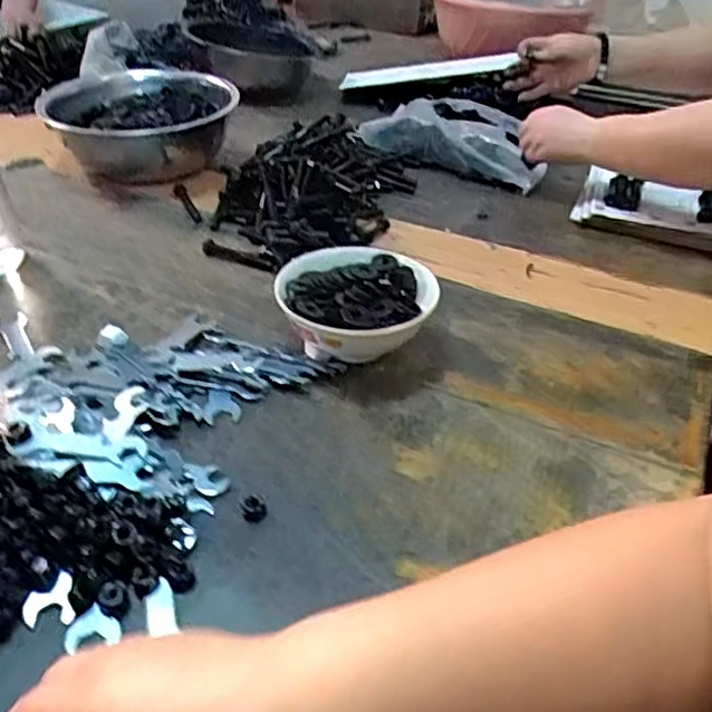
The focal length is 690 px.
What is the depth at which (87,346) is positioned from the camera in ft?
2.002

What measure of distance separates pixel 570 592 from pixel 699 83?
1040mm

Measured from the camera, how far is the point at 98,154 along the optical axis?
86.4 cm

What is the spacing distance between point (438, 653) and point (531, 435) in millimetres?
290

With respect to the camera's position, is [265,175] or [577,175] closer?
[265,175]

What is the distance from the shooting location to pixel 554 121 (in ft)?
2.810

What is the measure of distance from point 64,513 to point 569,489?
13.61 inches

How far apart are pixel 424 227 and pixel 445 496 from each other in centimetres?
44.1

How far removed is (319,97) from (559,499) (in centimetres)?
96.1

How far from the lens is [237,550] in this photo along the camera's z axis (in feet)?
1.485

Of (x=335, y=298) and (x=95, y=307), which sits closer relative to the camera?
(x=335, y=298)

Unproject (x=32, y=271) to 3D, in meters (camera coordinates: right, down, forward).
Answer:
(-0.333, -0.087, 0.712)

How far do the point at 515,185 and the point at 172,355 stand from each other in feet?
1.864

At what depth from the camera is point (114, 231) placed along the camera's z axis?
30.98 inches

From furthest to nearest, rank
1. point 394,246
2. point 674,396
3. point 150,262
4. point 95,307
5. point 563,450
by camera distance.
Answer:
point 394,246, point 150,262, point 95,307, point 674,396, point 563,450

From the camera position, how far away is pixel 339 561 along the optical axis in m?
0.449

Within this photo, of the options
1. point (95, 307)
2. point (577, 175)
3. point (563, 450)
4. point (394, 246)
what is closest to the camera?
point (563, 450)

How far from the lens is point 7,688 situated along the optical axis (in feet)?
1.237

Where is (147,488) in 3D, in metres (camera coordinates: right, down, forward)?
(-0.141, 0.090, 0.469)

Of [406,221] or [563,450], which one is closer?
[563,450]

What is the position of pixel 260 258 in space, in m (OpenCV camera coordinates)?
(-0.103, -0.105, 0.744)

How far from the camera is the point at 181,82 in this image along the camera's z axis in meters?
0.972

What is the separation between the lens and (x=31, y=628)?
1.328 feet
